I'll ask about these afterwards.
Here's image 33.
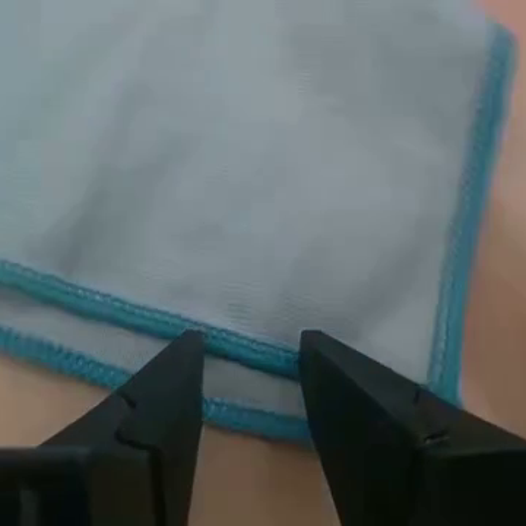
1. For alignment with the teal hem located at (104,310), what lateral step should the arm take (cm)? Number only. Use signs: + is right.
-3.5
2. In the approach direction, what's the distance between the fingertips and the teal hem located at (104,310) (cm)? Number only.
0.6
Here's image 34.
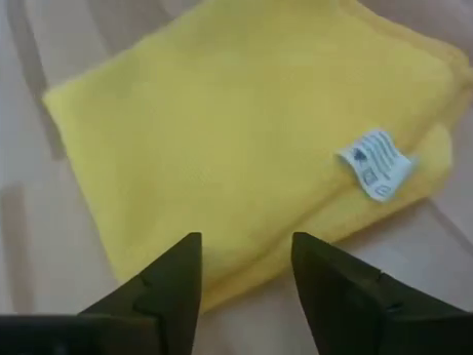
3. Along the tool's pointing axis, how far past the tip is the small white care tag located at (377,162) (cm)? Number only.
2.1
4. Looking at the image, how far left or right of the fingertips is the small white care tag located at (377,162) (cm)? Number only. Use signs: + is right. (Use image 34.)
+4.8
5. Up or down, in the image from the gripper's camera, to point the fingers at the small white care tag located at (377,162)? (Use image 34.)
up
